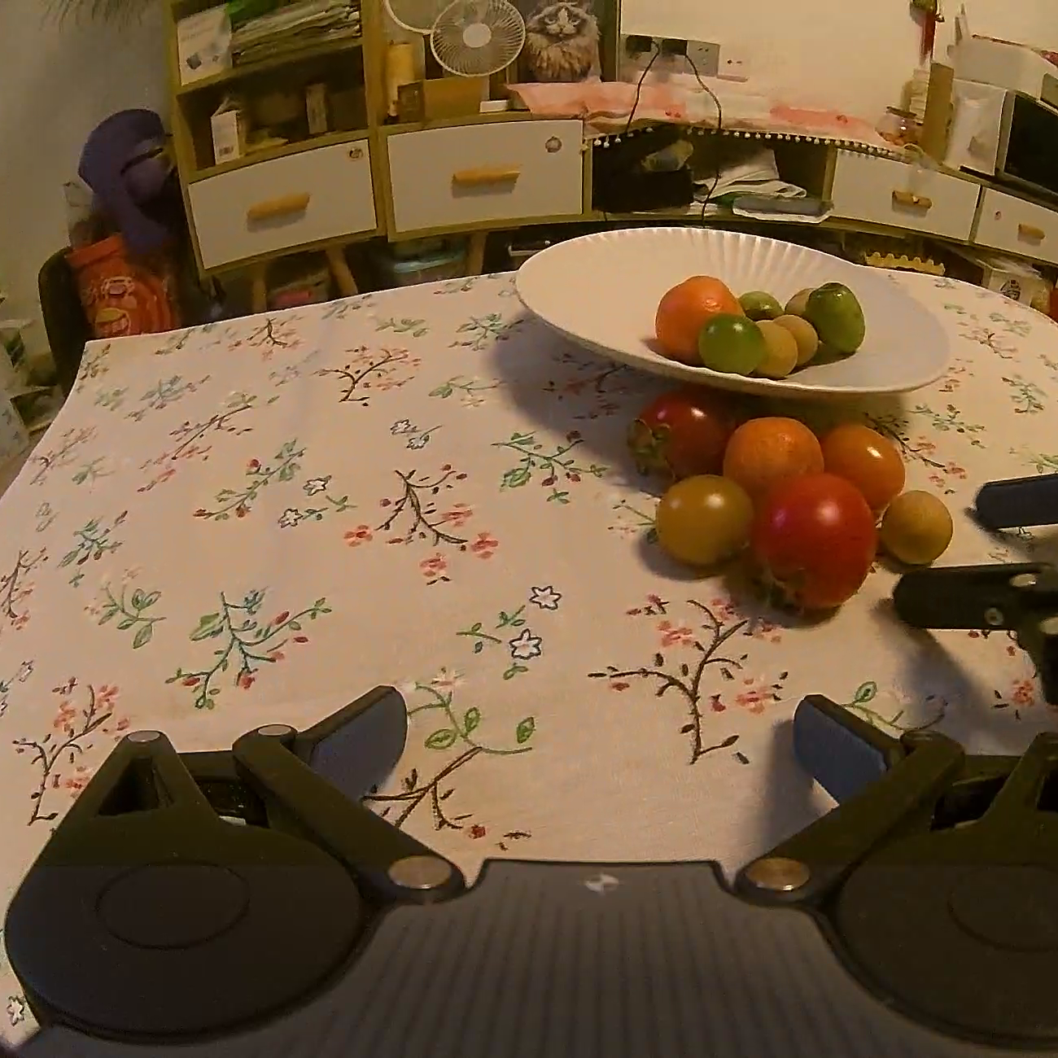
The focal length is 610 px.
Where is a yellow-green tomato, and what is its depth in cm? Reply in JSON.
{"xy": [701, 516], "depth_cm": 17.9}
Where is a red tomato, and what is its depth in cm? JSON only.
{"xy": [815, 526], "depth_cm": 16.1}
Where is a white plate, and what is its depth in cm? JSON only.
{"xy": [598, 288], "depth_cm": 29.5}
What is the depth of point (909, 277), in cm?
42.2
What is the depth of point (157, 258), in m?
0.88
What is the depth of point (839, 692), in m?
0.16
